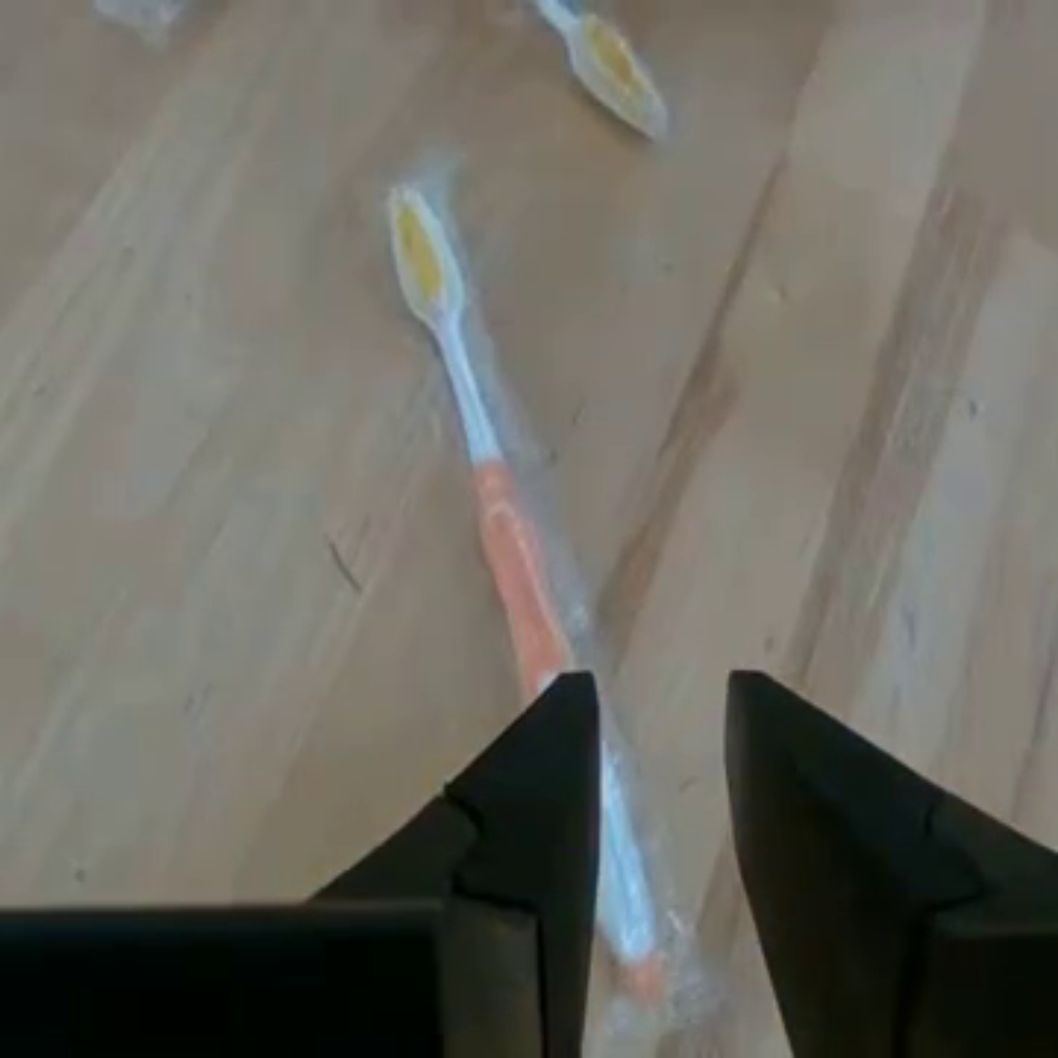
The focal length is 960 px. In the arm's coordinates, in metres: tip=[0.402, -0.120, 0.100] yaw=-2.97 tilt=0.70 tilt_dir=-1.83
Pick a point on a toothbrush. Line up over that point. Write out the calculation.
Toothbrush: at (433, 283)
Where the gripper would land: (457, 752)
Offset right in the image ≈ -0.011 m
Offset up in the image ≈ 0.107 m
Image right, in the arm's axes = (cos(yaw), sin(yaw)) = (cos(-2.97), sin(-2.97)) = (-0.985, -0.171)
Image up, in the arm's axes = (-sin(yaw), cos(yaw)) = (0.171, -0.985)
Move = offset right * image right + offset up * image up = -0.011 * (-0.985, -0.171) + 0.107 * (0.171, -0.985) = (0.029, -0.104) m
Target = tip + move = (0.402, -0.120) + (0.029, -0.104) = (0.431, -0.224) m
Distance to move = sqrt(0.029^2 + (-0.104)^2) = 0.108 m
Lined up before moving (within 0.02 m)? 0.108 >= 0.02, so no
